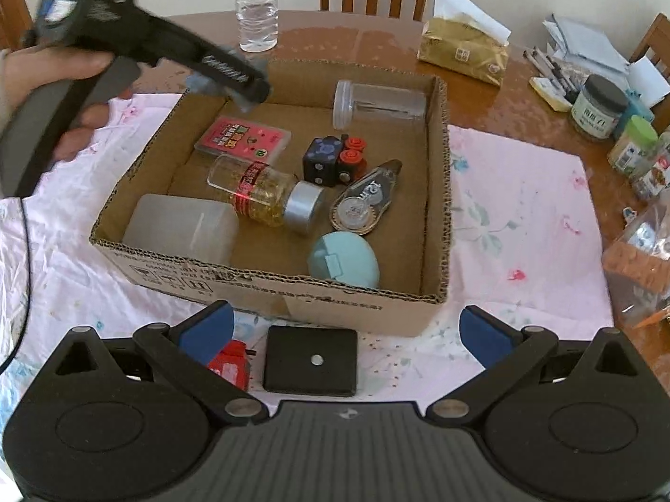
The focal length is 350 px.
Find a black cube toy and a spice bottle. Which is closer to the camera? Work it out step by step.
Black cube toy: pixel (321, 157), depth ≈ 29.4 cm
Spice bottle: pixel (269, 196), depth ≈ 25.7 cm
Compare the depths: 25.7 < 29.4
Closer: spice bottle
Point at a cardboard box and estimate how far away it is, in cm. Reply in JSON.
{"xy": [266, 281], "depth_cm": 19.8}
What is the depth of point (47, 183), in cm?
32.5
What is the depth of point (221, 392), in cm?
6.0
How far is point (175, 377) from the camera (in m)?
0.063
